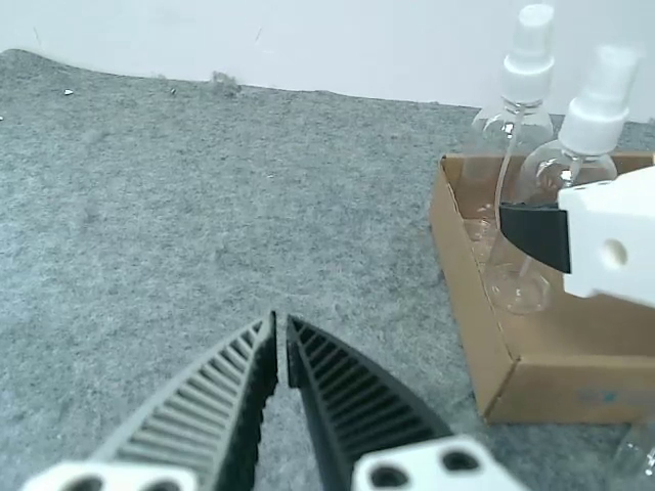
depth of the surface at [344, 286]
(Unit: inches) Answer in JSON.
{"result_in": 13.3}
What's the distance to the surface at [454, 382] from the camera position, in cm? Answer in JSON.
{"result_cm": 28.1}
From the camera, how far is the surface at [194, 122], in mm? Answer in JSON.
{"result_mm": 477}
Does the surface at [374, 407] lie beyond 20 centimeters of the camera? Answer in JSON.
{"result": false}
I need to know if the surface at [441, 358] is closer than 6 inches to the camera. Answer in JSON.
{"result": false}
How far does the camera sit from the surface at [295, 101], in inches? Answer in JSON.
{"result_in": 19.7}
